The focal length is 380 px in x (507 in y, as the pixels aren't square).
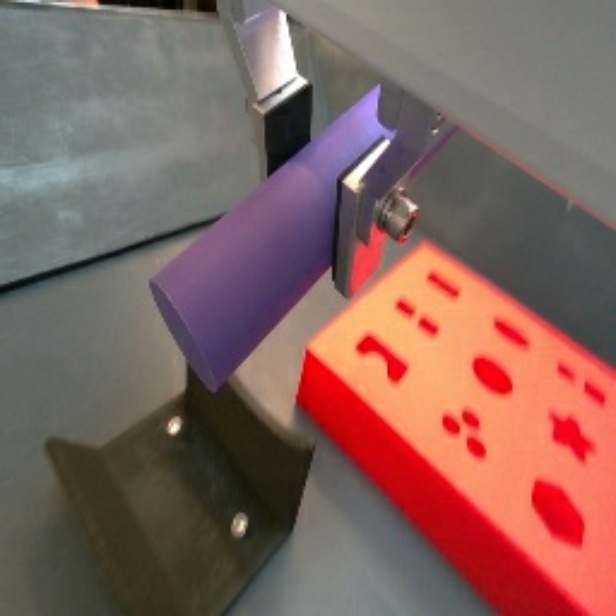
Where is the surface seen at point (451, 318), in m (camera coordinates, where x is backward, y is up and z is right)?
(-0.366, -0.008, 0.147)

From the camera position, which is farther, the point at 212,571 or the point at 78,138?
the point at 78,138

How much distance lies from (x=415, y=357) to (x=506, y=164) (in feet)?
1.024

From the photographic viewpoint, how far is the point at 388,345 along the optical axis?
322 millimetres

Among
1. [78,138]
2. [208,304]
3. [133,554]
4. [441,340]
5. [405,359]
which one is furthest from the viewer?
[78,138]

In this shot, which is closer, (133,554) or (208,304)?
(208,304)

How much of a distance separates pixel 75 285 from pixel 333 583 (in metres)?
0.306

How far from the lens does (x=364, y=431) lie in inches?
11.23

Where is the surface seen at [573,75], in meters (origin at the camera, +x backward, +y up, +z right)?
(-0.049, 0.023, 0.036)

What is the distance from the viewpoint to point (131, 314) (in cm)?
35.2

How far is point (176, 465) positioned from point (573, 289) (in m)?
0.491

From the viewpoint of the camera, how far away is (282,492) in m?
0.241

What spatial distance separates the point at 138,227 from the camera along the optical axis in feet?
1.356

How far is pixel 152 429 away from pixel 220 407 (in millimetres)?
53

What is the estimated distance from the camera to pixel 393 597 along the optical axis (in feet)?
0.801

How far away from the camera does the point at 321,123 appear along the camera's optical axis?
0.640 metres

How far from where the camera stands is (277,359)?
357 mm

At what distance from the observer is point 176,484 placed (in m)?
0.253

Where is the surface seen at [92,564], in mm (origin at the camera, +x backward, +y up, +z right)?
(-221, -114, -124)

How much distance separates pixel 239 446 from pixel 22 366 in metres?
0.182

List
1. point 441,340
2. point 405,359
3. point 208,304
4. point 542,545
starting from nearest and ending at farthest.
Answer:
point 208,304, point 542,545, point 405,359, point 441,340

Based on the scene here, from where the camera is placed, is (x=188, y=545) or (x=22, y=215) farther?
(x=22, y=215)

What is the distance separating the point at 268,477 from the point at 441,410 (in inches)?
5.39
